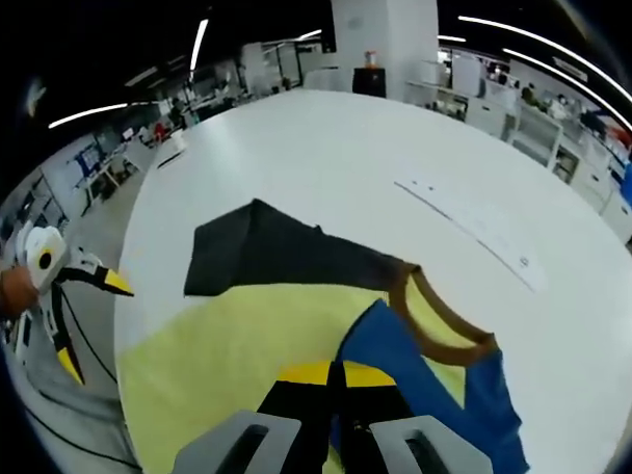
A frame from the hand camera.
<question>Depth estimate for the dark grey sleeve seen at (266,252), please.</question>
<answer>28.7 centimetres.</answer>
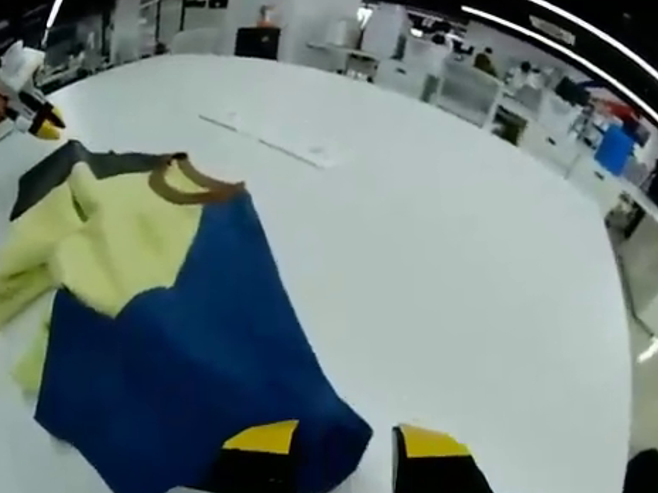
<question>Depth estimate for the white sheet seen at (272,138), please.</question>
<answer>41.1 centimetres.</answer>
